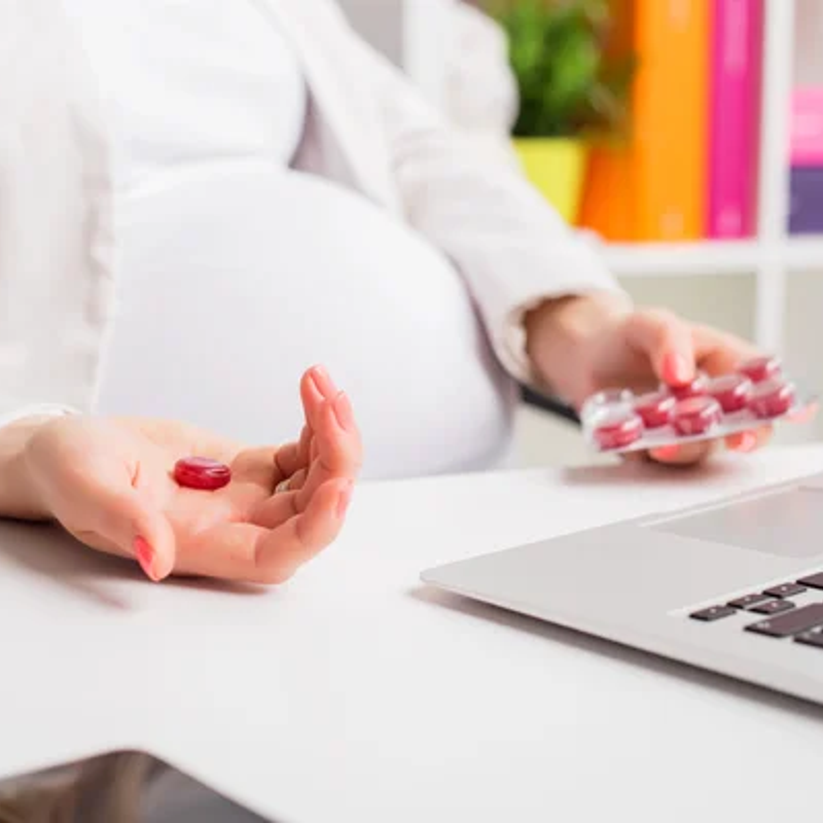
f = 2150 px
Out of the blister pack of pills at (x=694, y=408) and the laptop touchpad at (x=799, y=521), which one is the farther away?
blister pack of pills
